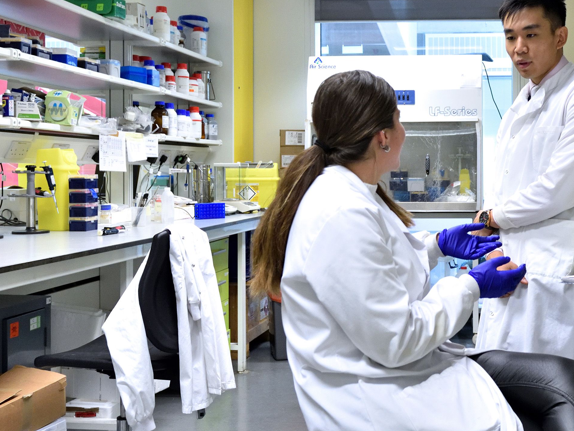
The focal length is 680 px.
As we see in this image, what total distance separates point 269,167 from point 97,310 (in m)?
2.24

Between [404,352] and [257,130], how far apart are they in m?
4.74

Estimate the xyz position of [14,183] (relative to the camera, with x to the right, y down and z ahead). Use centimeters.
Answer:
(-129, -15, 323)

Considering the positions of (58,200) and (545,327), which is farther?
(58,200)

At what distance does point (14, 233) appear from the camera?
2.88 metres

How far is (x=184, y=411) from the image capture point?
2223 mm

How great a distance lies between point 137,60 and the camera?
14.4 feet

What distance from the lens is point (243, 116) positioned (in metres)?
5.55

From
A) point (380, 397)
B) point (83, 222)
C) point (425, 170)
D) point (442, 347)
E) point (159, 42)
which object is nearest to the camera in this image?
point (380, 397)

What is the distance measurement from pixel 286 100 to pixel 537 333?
4129 mm

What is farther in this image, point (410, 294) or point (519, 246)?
point (519, 246)

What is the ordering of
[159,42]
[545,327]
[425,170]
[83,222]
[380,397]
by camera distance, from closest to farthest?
[380,397] < [545,327] < [83,222] < [159,42] < [425,170]

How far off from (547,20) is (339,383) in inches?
54.1

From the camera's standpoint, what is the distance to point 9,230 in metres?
3.02

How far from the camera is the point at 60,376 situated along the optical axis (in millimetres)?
2215

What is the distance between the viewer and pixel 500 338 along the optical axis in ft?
6.56

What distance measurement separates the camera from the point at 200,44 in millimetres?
4927

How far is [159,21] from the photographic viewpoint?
14.2 ft

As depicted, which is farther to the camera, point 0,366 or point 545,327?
point 0,366

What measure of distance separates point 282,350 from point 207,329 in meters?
1.97

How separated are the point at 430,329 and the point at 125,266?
1892mm

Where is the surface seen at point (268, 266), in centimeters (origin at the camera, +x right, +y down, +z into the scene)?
(-4, 10, 141)

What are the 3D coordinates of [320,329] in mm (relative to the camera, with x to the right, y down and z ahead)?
(60, 208, 1246)
